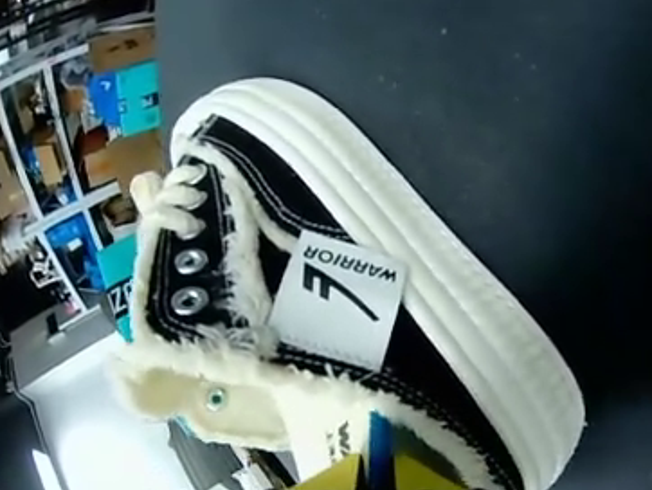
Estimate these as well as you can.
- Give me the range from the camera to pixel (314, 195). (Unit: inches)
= 5.1
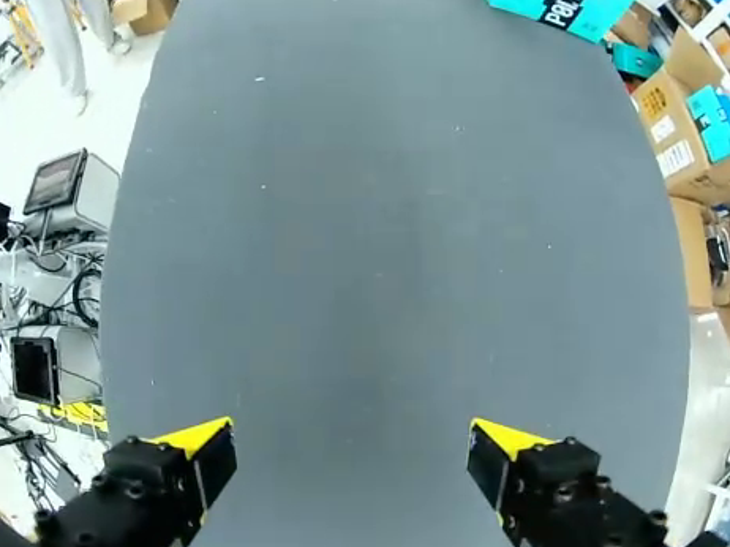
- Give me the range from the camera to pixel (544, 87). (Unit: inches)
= 12.7
